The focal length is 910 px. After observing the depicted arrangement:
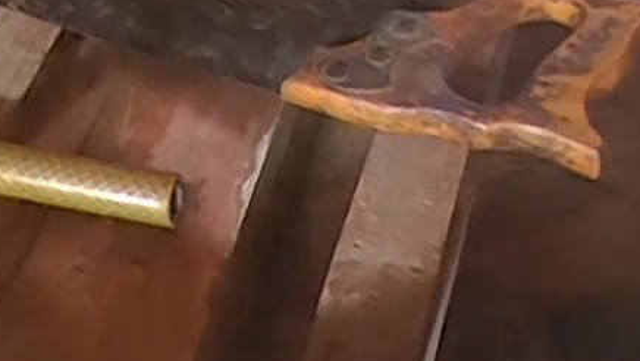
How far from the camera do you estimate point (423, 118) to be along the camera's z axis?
18.10 inches

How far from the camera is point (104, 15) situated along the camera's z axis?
537mm

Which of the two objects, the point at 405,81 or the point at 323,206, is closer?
the point at 405,81

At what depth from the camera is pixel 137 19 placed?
532 millimetres

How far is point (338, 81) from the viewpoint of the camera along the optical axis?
47.1 centimetres

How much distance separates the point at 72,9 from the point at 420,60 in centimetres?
21.6

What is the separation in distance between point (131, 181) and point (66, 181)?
3.3cm

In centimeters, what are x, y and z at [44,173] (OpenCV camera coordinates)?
(-13.7, -0.3, 44.6)

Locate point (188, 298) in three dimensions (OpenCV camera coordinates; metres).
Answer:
(-0.071, 0.064, 0.490)

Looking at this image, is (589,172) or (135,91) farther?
(135,91)

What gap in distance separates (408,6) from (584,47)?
0.097 metres

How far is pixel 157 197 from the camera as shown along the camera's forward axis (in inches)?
17.21

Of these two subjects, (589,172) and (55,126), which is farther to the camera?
(55,126)

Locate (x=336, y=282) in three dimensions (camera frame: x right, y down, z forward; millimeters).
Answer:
(8, 48, 429)

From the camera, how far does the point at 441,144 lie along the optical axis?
466 mm

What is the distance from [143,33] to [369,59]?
0.140m

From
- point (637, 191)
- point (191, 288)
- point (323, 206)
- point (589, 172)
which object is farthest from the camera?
point (637, 191)

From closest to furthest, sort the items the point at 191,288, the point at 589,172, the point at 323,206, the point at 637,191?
the point at 589,172, the point at 191,288, the point at 323,206, the point at 637,191

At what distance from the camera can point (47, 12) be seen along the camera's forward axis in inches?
21.40

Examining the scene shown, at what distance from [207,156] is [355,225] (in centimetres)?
13.9

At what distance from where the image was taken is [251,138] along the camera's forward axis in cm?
54.6

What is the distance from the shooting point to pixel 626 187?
0.909m

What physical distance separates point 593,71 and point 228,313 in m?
0.225
